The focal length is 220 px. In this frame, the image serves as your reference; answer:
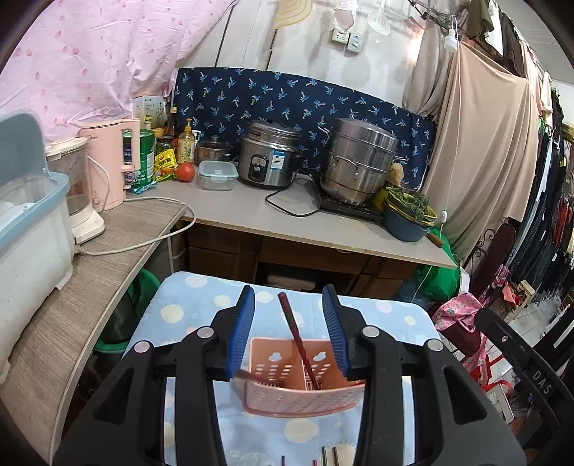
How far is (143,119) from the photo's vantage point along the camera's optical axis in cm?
71.5

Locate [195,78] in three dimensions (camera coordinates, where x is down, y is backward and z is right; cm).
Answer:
(-78.6, -85.2, -47.2)

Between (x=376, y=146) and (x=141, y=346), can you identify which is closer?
(x=141, y=346)

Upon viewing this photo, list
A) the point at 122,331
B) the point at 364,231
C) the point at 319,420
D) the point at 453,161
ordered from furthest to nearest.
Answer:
the point at 453,161
the point at 364,231
the point at 122,331
the point at 319,420

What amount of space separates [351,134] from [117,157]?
0.76m

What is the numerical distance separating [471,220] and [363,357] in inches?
58.66

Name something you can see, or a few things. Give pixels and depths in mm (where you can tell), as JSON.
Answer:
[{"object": "steel steamer pot", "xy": [355, 161], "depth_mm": 730}, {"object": "rice cooker", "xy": [267, 160], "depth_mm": 810}, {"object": "dark red chopstick", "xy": [292, 326], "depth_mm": 215}, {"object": "blue spotted cloth", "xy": [187, 308], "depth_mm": 382}, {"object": "counter", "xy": [251, 212], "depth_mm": 703}, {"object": "white dish box", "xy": [29, 229]}]

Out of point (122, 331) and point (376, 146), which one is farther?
point (376, 146)

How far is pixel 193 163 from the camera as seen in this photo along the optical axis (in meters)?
0.96

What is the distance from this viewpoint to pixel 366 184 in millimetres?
774

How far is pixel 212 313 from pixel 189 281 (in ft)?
0.33

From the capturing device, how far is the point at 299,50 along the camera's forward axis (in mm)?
875

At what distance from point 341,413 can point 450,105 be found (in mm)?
1339

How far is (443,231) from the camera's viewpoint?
1.20 meters

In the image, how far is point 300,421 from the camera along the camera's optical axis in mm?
241

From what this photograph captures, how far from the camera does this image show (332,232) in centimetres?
71.3

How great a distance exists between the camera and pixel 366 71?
3.063ft

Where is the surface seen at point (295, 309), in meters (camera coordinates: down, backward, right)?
(0.162, -0.443, 0.016)
